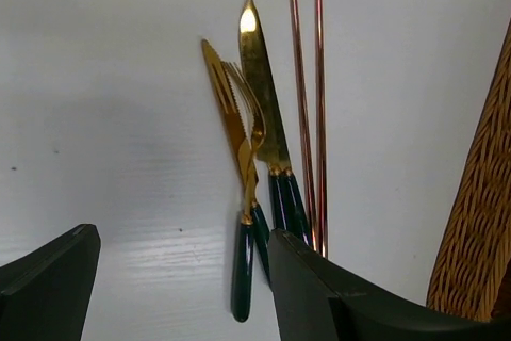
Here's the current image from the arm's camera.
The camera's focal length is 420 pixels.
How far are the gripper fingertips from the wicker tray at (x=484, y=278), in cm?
35.6 cm
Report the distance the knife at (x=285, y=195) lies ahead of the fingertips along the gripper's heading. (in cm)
10.9 cm
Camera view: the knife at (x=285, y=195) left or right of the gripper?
right
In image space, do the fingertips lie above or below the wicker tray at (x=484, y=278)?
above
